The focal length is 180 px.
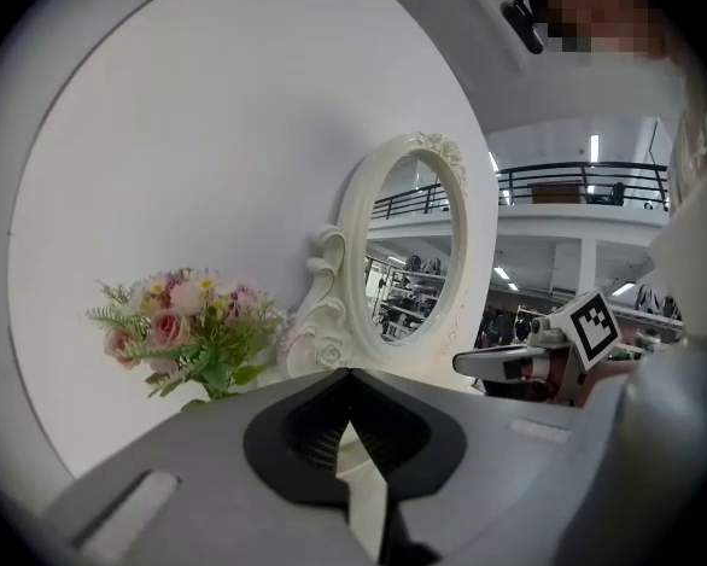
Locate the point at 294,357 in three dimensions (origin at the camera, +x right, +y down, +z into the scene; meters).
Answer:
(-0.106, 0.137, 0.309)

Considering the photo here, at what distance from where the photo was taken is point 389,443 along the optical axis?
0.067m

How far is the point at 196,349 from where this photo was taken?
13.2cm

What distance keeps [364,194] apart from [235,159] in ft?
0.781

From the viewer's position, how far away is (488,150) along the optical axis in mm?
900

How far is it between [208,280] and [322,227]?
214mm

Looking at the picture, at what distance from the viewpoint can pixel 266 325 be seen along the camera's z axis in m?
0.218

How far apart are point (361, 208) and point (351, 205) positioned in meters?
0.019

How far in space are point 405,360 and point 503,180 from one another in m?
4.195

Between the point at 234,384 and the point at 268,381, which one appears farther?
the point at 268,381

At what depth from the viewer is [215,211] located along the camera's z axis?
0.232 m

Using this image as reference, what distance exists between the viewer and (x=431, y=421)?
5.1 centimetres

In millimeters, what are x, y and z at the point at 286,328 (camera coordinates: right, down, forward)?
(-107, 74, 276)

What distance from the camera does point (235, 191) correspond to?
244mm

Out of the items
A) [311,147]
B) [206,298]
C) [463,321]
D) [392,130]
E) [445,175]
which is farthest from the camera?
[463,321]

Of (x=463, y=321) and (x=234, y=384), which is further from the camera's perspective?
(x=463, y=321)

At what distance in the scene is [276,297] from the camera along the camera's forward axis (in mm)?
305

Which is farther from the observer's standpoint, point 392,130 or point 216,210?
point 392,130

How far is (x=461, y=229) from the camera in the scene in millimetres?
613

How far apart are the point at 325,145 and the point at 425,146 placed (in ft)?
0.933

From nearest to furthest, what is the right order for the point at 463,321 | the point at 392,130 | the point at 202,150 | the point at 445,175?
the point at 202,150
the point at 392,130
the point at 445,175
the point at 463,321

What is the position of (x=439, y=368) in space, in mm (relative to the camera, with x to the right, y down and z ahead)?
(339, 333, 638)

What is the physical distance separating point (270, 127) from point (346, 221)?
0.746 ft
